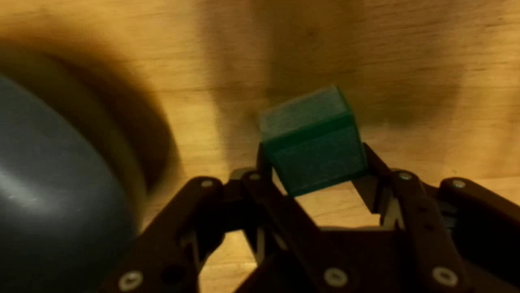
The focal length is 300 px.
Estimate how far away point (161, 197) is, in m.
0.223
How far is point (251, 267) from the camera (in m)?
0.264
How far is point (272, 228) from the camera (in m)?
0.090
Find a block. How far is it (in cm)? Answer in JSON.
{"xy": [315, 138], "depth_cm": 13.0}
